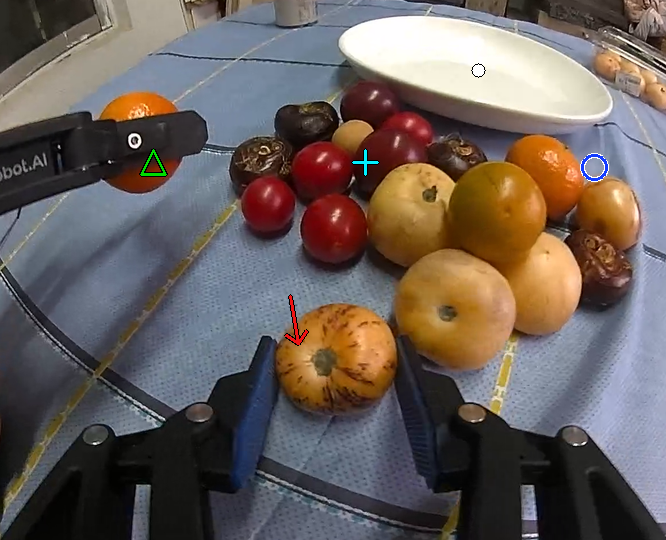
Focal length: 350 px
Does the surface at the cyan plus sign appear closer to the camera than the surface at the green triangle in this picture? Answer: No
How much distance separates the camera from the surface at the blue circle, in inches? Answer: About 8.0 inches
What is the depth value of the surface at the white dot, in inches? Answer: About 11.5 inches
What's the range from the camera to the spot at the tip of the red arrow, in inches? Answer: About 4.4 inches
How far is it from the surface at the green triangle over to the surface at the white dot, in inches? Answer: About 12.6 inches
